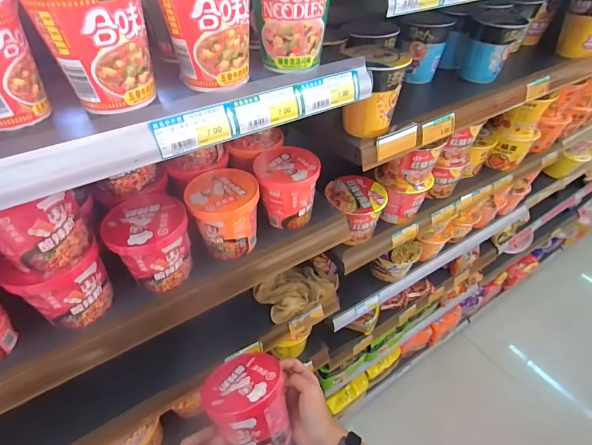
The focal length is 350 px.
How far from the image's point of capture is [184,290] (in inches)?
23.52

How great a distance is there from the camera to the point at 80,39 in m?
0.32

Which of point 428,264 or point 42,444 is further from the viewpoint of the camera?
point 428,264

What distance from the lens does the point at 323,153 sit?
0.74 m

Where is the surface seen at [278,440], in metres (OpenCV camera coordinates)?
(-0.025, 0.304, 0.486)

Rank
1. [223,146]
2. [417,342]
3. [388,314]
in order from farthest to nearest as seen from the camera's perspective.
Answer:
[417,342] > [388,314] > [223,146]

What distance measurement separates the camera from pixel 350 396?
133.6 centimetres

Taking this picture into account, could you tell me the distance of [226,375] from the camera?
511mm

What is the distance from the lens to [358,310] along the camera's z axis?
95.9 cm

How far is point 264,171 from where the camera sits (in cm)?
58.4

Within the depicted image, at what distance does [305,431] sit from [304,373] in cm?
7.9

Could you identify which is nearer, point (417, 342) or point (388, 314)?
point (388, 314)

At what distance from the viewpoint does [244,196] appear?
1.757 feet

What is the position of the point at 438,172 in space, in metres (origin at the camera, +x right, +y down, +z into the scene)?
(0.344, -0.121, 0.839)

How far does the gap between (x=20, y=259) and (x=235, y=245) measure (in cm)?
27.5

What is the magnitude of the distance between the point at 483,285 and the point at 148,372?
1535 millimetres

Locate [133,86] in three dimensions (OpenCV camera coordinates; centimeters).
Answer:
(-17.0, -14.2, 36.3)

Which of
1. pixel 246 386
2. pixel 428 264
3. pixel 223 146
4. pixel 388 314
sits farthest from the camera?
pixel 388 314

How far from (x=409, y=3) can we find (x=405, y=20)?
0.31m

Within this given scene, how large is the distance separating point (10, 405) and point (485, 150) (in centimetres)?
107.9

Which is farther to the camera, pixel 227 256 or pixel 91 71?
pixel 227 256

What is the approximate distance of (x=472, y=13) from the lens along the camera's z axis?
2.357ft

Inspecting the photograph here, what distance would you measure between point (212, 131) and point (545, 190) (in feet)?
5.15
